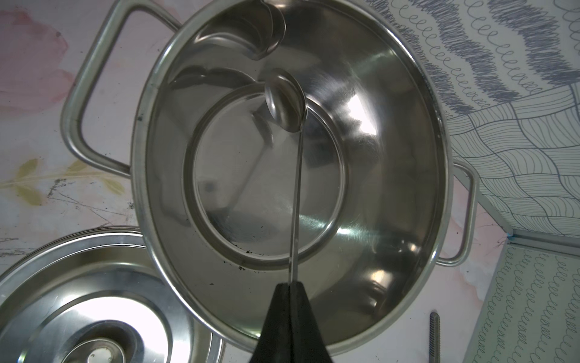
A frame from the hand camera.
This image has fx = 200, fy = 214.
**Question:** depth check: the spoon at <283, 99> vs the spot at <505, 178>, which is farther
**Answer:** Comparing the spoon at <283, 99> with the spot at <505, 178>, the object at greater depth is the spot at <505, 178>.

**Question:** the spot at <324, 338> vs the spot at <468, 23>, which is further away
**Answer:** Of the spot at <324, 338> and the spot at <468, 23>, the one with the larger depth is the spot at <468, 23>.

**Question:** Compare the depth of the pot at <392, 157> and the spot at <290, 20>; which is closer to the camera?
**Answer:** Out of the pot at <392, 157> and the spot at <290, 20>, closest to the camera is the spot at <290, 20>.

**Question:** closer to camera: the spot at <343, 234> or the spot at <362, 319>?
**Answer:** Weighing the spot at <343, 234> against the spot at <362, 319> for camera distance, the nearer is the spot at <362, 319>.

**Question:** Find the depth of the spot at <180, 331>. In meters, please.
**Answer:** In camera coordinates, the spot at <180, 331> has a depth of 0.260 metres.

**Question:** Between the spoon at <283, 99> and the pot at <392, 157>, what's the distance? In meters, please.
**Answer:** A string stretched from the spoon at <283, 99> to the pot at <392, 157> would measure 0.150 metres.

